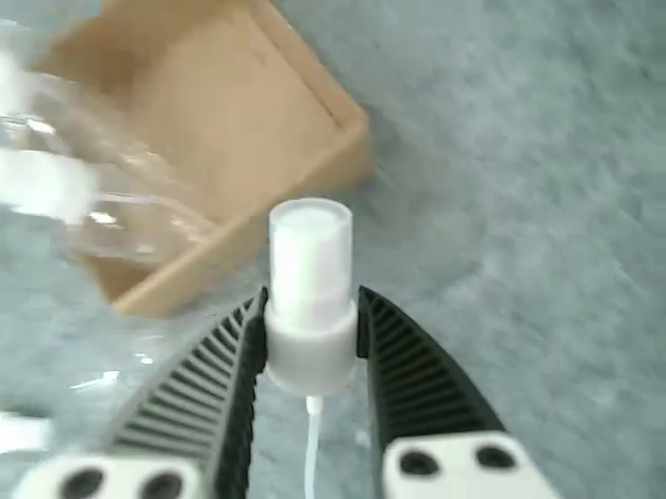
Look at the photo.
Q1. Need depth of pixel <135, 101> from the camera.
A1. approximately 0.334 m

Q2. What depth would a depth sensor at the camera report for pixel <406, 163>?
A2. approximately 0.288 m

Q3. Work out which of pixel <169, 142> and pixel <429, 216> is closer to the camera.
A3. pixel <429, 216>

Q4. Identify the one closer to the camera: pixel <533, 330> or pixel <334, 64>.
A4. pixel <533, 330>

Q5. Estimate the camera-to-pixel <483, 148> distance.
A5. approximately 0.282 m

